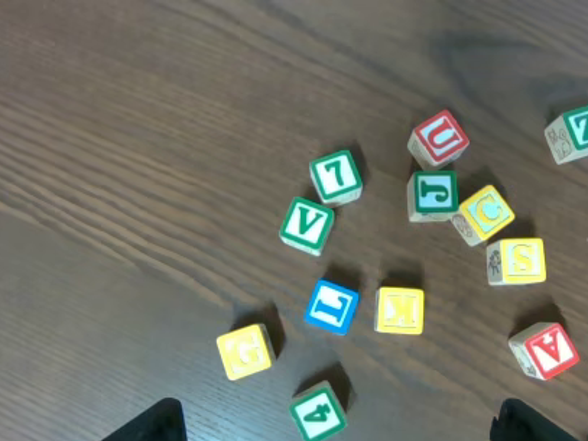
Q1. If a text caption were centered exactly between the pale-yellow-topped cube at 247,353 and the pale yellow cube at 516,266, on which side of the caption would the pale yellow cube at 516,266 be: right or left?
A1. right

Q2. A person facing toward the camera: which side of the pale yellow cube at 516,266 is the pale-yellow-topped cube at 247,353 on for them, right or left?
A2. right

